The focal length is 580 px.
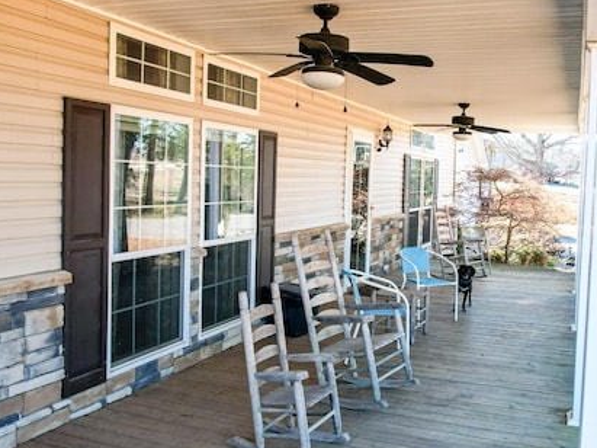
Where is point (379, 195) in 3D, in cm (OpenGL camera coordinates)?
(136, 47, -955)

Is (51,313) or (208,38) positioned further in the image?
(208,38)

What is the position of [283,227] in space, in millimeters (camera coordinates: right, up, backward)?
(-153, -40, -6515)

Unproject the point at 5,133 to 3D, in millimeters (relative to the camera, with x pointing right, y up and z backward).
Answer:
(-1669, 520, -3456)

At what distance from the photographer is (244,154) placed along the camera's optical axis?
5.70 metres

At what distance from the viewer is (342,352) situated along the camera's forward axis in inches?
161

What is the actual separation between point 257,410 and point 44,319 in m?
1.46

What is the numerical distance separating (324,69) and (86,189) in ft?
5.74

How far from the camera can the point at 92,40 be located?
157 inches

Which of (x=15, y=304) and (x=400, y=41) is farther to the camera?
(x=400, y=41)

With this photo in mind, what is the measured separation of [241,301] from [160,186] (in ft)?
5.33

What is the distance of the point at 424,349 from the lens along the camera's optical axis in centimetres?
553

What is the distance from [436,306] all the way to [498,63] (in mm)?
3448

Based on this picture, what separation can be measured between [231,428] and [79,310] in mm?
1271

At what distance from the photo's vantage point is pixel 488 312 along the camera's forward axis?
7.14 meters

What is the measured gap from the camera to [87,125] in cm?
392

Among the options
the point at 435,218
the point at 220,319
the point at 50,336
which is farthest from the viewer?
the point at 435,218

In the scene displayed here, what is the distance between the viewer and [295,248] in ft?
13.8

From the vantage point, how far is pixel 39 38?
3.65 metres

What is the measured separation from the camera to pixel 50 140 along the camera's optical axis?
371cm

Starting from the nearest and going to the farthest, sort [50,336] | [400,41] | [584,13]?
[584,13] → [50,336] → [400,41]

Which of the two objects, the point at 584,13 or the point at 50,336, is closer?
the point at 584,13

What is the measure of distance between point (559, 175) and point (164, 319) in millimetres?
11398
